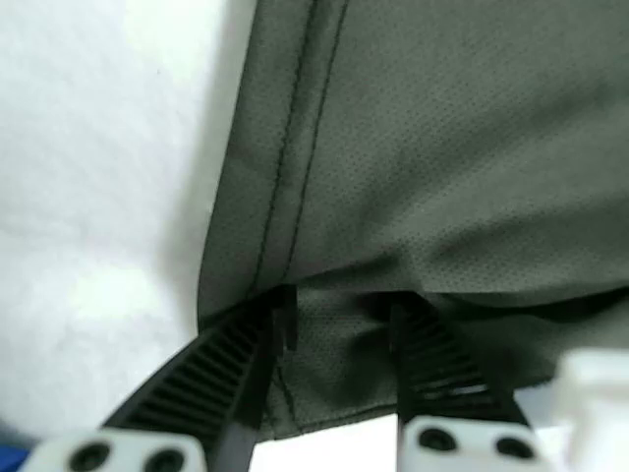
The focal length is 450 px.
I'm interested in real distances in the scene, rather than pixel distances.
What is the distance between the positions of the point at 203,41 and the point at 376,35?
4.6cm

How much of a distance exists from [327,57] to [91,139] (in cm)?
7.2

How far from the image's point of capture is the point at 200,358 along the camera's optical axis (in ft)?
0.321

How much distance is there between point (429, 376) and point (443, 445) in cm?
1.9

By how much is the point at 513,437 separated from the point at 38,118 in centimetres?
13.9

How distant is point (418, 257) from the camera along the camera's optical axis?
0.384 feet

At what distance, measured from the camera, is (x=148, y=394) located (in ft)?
0.291

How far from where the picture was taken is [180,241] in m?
0.143

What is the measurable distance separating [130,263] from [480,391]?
0.110 m

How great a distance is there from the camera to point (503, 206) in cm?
11.7

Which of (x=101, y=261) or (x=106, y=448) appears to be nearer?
(x=106, y=448)

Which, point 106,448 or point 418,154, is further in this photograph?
point 418,154

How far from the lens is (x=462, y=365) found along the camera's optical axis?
0.317ft

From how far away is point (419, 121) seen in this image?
10.9 cm

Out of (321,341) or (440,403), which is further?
(321,341)

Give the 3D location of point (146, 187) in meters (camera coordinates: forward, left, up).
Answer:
(0.135, 0.047, 0.013)

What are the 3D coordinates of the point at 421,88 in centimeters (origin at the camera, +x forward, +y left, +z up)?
(10.8, -2.8, 3.4)

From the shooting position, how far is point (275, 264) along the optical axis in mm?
120

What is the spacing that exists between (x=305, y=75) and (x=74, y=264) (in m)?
0.097

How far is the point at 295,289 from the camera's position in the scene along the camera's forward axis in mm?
126

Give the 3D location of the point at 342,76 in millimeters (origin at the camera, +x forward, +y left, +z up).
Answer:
(108, -9, 37)
